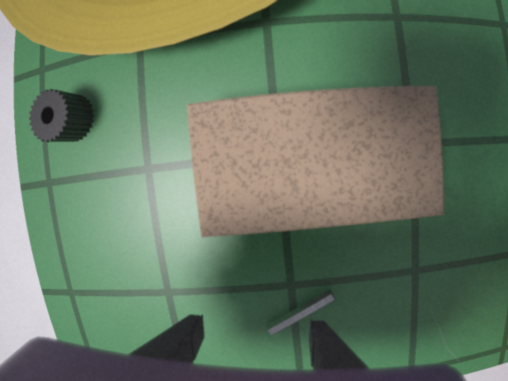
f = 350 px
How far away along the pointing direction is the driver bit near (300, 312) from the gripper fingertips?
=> 0.021 m.
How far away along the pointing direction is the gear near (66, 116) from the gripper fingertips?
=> 0.006 m.
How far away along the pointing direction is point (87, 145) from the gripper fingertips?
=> 0.027 m.
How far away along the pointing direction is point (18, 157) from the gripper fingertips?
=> 0.027 m.
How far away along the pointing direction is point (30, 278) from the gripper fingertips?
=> 0.028 m.
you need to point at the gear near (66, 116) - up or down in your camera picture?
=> Up.
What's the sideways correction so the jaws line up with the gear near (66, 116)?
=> Left: 0.073 m.
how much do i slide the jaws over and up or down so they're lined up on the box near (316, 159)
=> Right: 0.021 m / up: 0.059 m.
